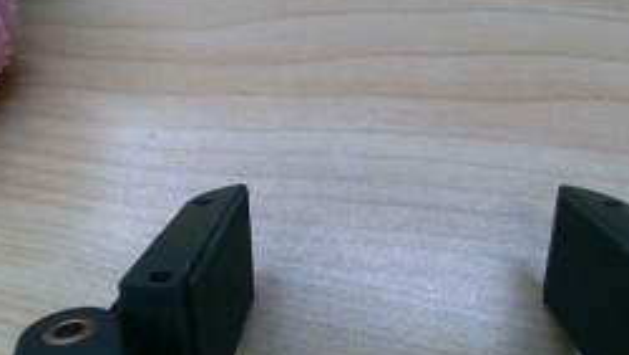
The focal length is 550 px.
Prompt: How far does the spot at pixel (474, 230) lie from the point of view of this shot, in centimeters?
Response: Close to 10.9 centimeters.

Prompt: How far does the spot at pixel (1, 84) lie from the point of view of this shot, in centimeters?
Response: Close to 14.0 centimeters.

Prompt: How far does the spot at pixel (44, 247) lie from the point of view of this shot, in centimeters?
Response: Close to 11.5 centimeters.

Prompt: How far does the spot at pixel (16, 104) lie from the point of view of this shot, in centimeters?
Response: Close to 13.6 centimeters.

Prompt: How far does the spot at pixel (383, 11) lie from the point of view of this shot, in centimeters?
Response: Close to 14.5 centimeters.

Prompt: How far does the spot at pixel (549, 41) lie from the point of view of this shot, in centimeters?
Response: Close to 13.5 centimeters.

